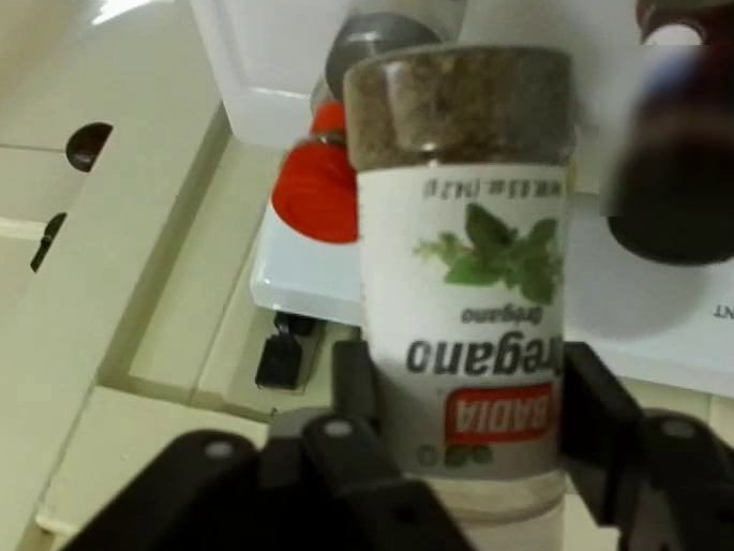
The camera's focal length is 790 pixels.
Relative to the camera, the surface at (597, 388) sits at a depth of 5.7 inches.
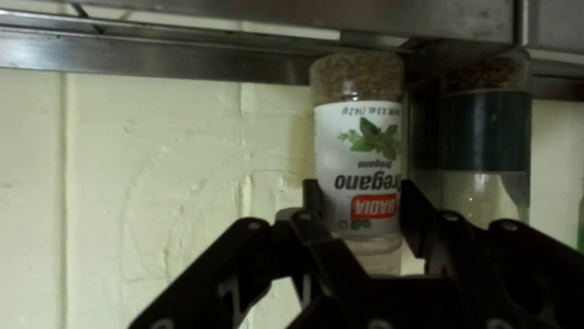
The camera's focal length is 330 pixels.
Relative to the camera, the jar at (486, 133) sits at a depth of 6.6 inches.
